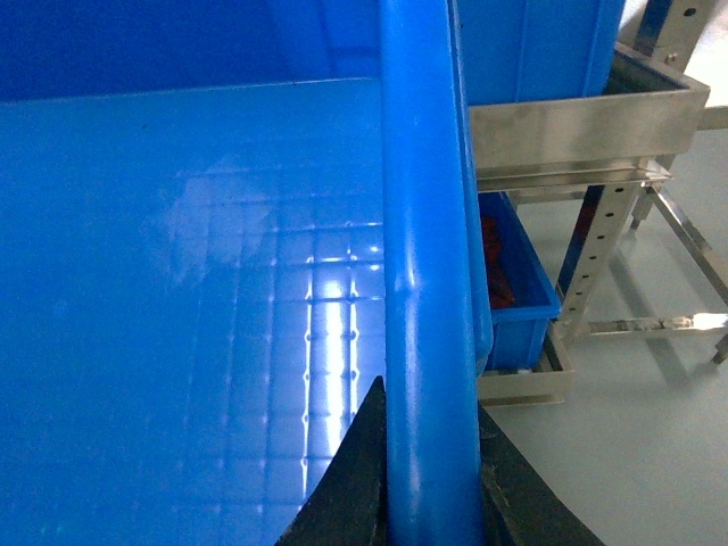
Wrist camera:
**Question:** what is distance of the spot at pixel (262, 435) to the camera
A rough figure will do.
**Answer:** 9 in.

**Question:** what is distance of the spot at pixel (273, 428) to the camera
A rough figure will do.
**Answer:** 9 in.

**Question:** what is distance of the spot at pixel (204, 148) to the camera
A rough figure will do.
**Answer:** 11 in.

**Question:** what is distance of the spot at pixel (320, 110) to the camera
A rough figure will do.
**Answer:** 11 in.

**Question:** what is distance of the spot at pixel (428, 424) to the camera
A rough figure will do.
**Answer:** 3 in.

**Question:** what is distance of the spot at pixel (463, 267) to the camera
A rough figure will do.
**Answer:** 3 in.

